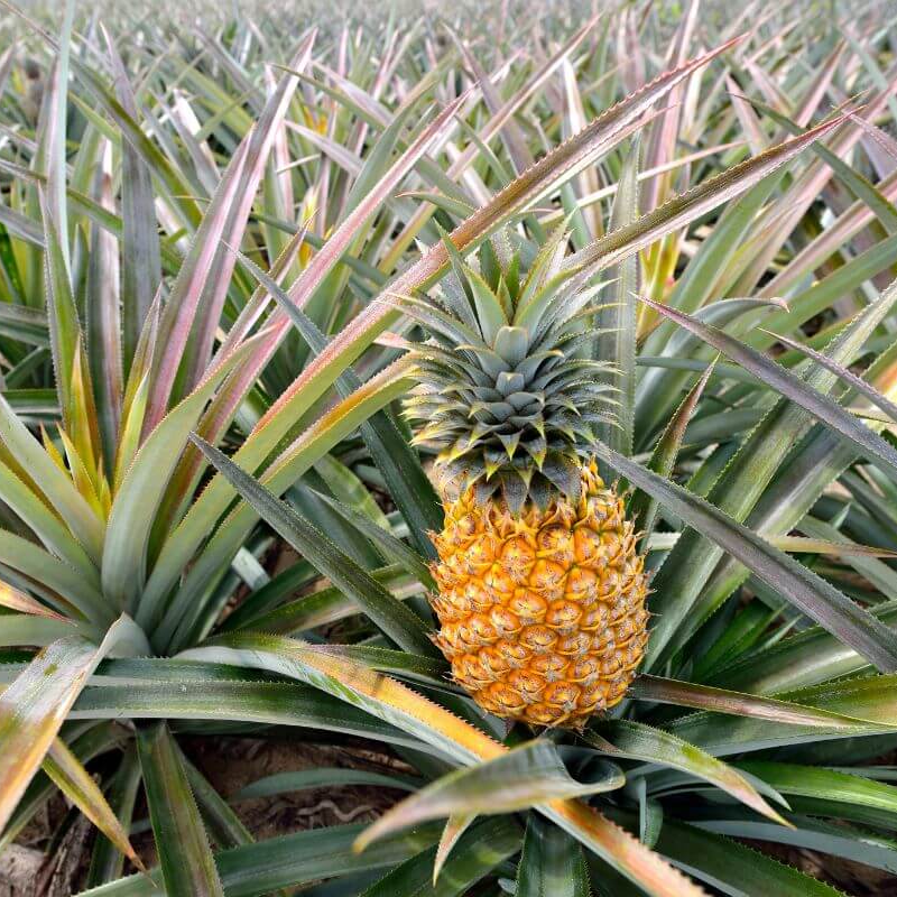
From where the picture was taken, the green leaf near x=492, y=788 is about 444 millimeters away.
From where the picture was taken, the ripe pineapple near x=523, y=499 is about 569 millimeters away.
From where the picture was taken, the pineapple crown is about 560 millimeters away.
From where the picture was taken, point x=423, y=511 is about 742 millimeters away.
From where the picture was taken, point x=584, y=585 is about 579 millimeters away.
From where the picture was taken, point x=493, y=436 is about 568 millimeters away.
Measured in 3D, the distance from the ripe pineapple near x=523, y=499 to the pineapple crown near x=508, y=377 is 75 millimeters.
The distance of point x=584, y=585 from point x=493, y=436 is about 109 millimeters.
